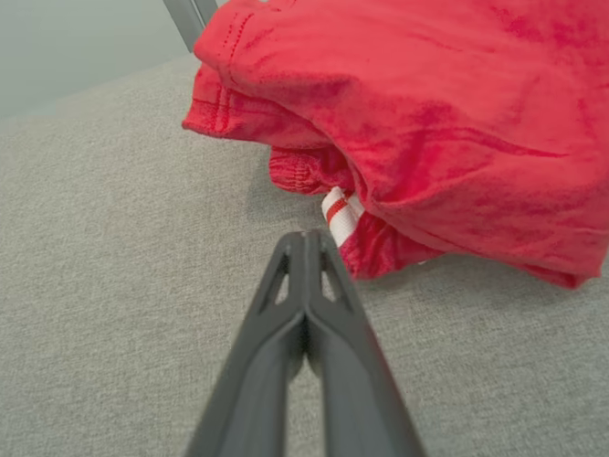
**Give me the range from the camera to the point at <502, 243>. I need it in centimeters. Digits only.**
14.7

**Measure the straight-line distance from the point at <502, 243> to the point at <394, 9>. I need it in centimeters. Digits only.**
9.5

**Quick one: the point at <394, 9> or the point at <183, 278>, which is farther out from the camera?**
point at <183, 278>

